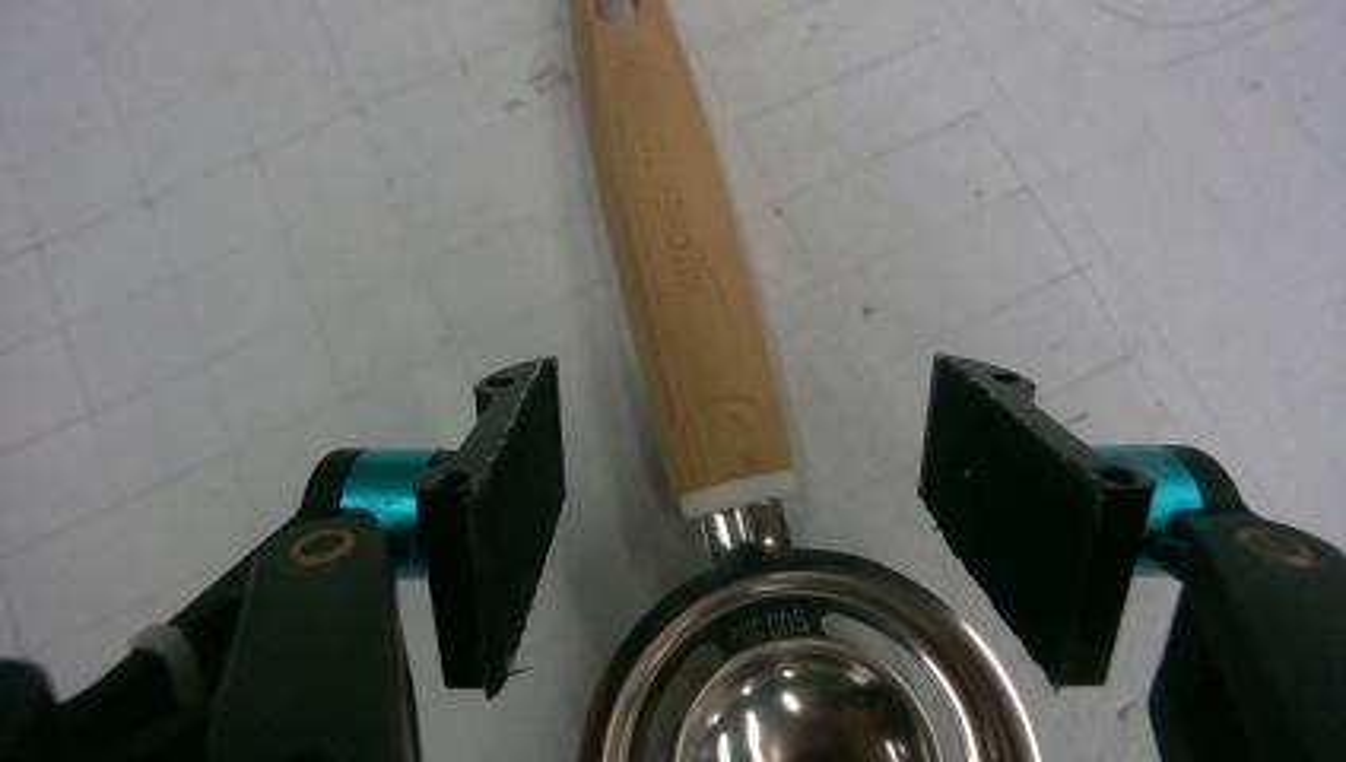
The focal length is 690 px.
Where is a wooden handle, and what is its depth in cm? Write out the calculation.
Pixel: (655, 166)
Opposite edges: (617, 263), (734, 234)
Size in the image = sqrt((734 - 617)**2 + (263 - 234)**2) = 121 px
Physical size ~ 2.1 cm
Distance from the camera = focal length * physical size / size in the image = 690 * 2.1 / 121 = 12.0 cm
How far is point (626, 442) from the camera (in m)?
0.13
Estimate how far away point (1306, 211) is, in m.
0.14
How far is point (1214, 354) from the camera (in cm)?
13.4
